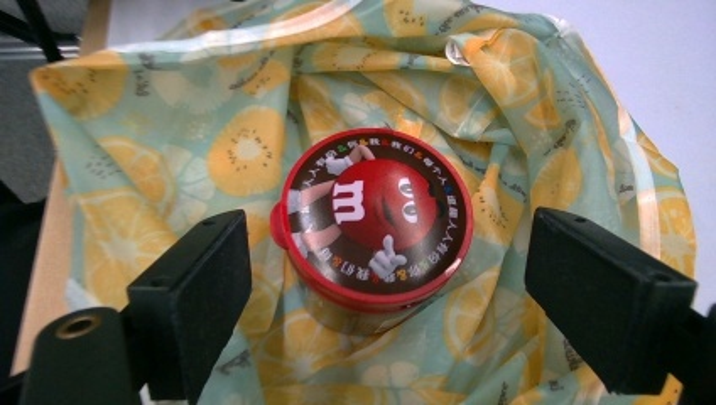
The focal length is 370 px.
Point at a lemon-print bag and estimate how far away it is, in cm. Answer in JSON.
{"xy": [188, 113], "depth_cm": 19.2}
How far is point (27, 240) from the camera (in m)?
0.281
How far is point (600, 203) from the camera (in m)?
0.144
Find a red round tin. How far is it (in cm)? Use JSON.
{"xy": [372, 215], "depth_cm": 11.8}
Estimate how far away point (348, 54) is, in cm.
19.7
